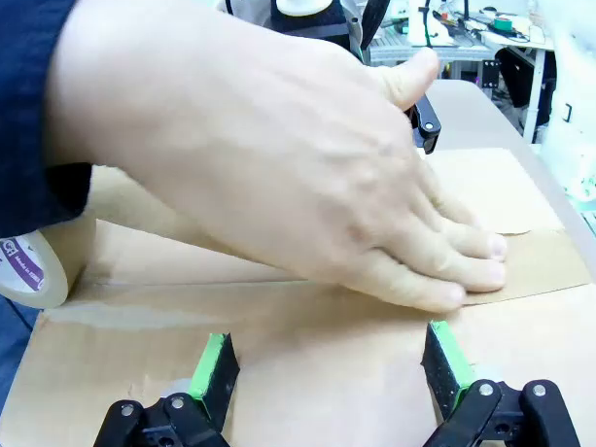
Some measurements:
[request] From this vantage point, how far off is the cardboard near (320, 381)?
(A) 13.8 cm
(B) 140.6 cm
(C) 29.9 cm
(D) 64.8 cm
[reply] A
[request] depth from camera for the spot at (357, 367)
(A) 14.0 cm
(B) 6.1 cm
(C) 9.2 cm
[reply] A
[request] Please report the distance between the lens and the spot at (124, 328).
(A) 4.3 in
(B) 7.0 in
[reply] B
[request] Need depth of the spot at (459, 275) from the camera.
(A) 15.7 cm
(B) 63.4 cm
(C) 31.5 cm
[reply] A
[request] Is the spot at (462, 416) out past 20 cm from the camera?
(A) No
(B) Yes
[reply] A
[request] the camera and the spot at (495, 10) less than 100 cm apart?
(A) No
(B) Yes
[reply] A
